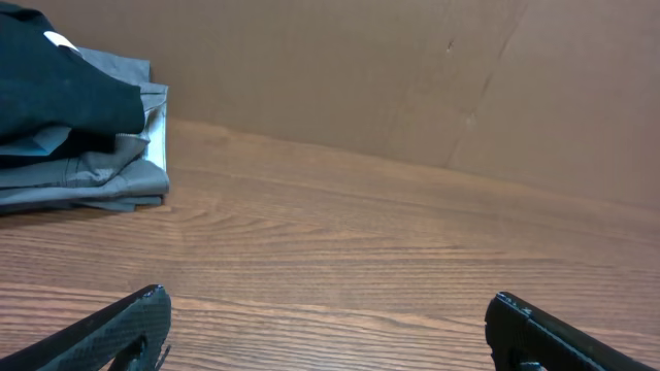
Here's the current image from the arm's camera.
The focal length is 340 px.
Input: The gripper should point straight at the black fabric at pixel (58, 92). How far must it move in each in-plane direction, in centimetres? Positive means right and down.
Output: -23.3, -2.0
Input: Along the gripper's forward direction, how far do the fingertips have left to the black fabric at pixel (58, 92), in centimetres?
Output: 21.8
